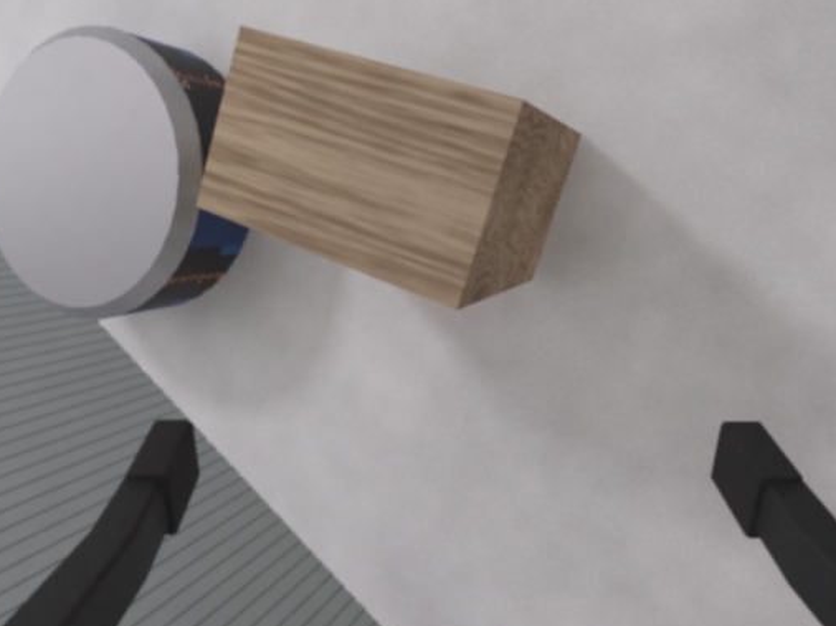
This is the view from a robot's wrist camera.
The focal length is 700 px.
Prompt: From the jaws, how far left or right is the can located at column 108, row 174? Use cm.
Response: Roughly 9.3 centimetres to the left.

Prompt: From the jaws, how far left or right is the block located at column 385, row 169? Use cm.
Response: Roughly 1.4 centimetres to the left.

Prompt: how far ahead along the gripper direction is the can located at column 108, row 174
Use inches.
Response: 2.6 inches forward.

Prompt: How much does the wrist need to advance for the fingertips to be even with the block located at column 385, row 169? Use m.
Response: Estimated 0.007 metres.

